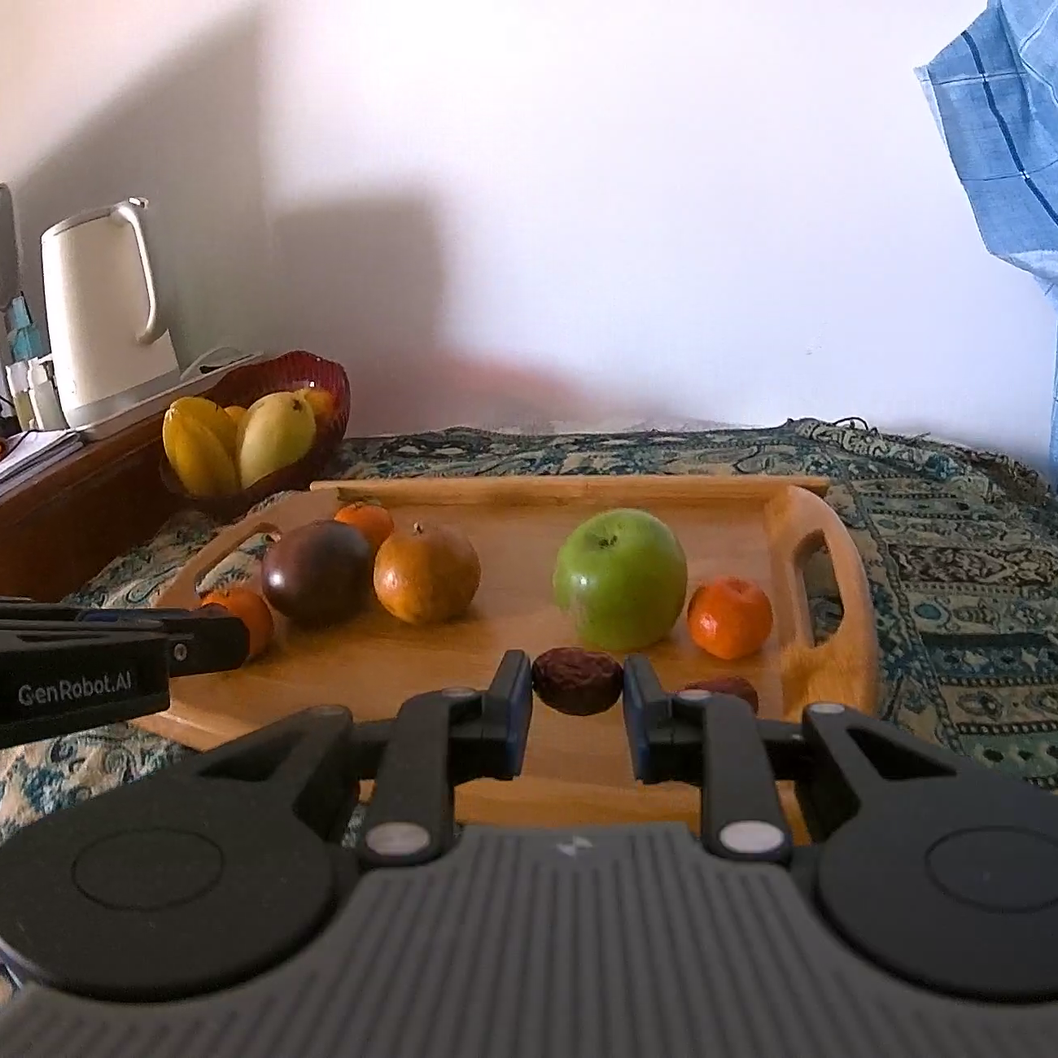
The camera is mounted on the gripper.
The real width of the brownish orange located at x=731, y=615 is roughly 3.6 cm.
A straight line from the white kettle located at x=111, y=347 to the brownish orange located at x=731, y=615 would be 68.1 cm long.
